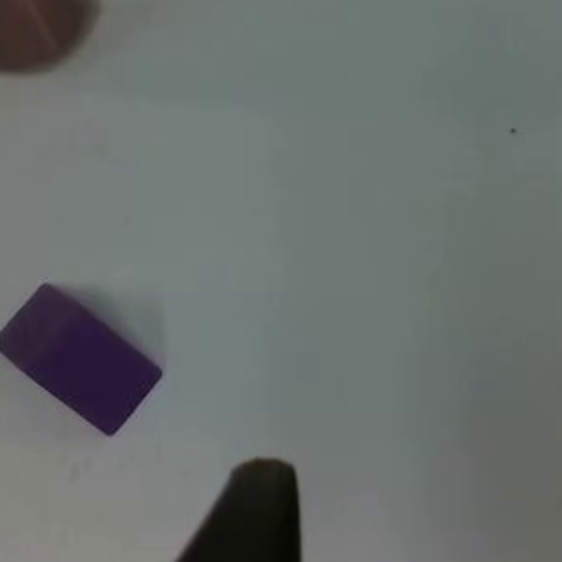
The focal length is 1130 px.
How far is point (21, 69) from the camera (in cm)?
45.0
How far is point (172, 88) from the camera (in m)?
0.450
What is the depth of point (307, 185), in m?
0.431
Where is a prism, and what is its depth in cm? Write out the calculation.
Location: (79, 356)
Edge pixels: (19, 310), (136, 405)
Span in the image = √((136 - 19)² + (405 - 310)²) = 151 px
True span ≈ 5.6 cm
Depth = focal length · true span / span in the image = 1130 · 5.6 / 151 = 41.9 cm
